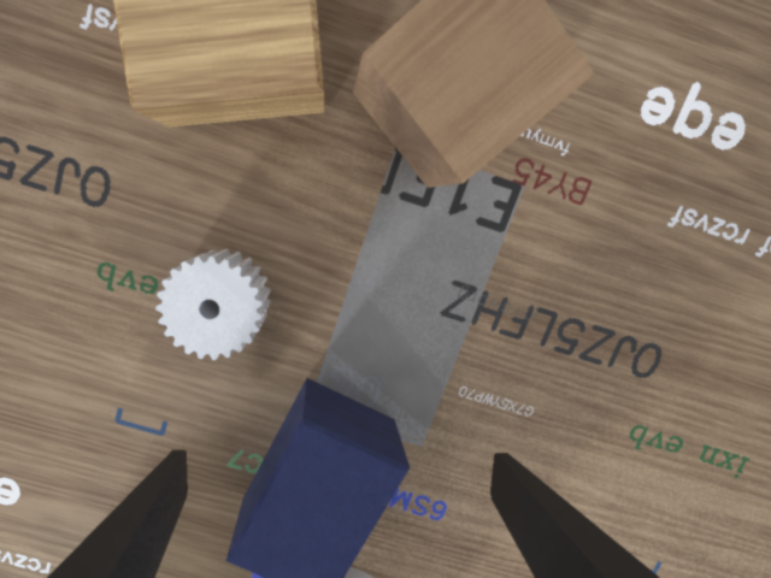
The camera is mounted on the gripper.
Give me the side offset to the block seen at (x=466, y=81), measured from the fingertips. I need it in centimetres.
2.4cm to the right.
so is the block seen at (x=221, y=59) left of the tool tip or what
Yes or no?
Yes.
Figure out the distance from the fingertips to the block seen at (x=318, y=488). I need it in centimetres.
Roughly 1.6cm.
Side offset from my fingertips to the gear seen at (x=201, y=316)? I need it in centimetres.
3.7cm to the left.
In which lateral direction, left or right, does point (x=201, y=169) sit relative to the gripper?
Left.
